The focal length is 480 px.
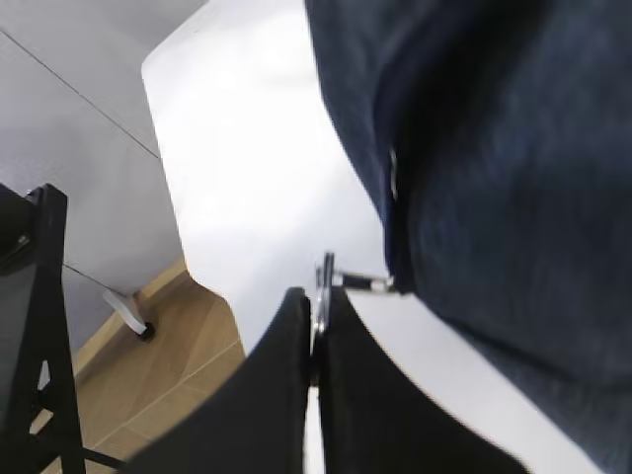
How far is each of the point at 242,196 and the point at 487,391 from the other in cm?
23.1

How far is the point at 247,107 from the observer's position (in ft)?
1.449

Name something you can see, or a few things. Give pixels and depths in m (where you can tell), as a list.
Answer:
- wooden floor (148, 384): 1.416 m
- ring (322, 289)

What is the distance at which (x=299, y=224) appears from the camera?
32.6cm

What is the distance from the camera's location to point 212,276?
1.124 feet

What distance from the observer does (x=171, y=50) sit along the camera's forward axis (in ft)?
2.049

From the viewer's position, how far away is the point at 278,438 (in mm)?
62

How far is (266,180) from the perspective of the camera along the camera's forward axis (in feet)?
1.215

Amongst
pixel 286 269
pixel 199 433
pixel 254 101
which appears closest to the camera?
pixel 199 433

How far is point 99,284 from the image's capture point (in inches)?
60.21

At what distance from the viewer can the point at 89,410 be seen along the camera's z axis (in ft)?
4.931

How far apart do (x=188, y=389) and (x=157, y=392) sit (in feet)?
0.378

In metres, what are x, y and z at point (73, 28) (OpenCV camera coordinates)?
(-0.534, -0.417, 1.067)

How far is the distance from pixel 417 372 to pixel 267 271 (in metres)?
0.126

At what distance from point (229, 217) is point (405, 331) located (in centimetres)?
17.7

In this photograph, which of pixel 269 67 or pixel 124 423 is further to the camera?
pixel 124 423

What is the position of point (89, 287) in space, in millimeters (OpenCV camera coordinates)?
(-713, 214, 1520)

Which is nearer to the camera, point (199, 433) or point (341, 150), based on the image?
point (199, 433)
